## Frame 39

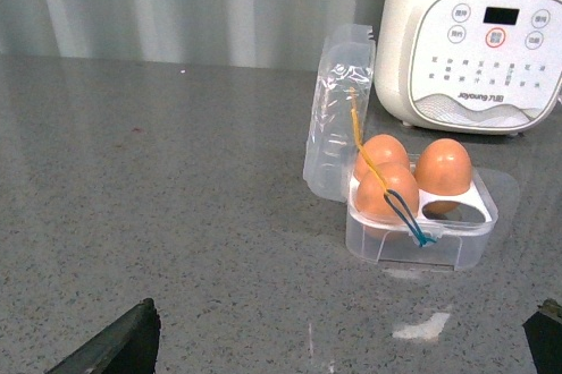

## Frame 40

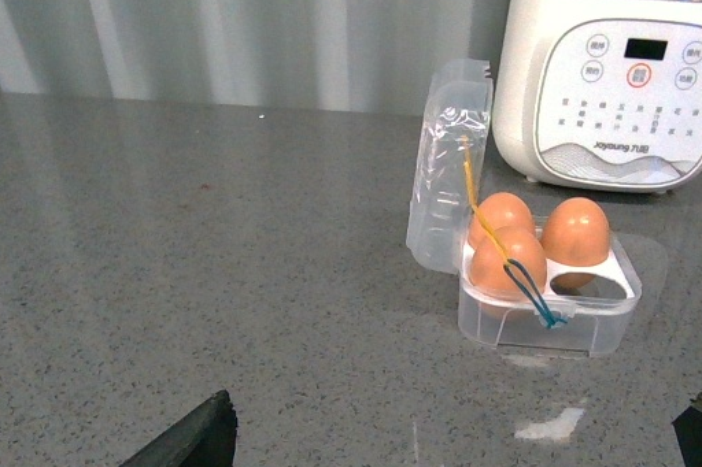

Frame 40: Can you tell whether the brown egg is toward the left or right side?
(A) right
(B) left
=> (A) right
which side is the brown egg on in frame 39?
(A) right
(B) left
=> (A) right
